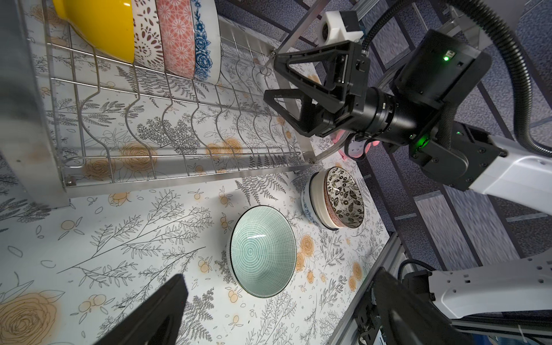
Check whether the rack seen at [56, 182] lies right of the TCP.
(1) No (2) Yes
1
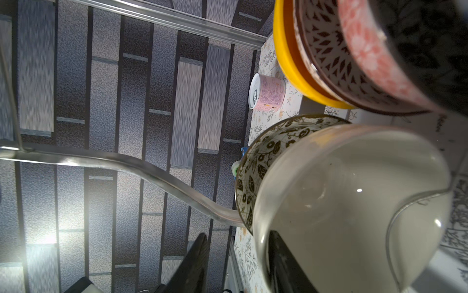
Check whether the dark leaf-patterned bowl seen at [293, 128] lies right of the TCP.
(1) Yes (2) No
1
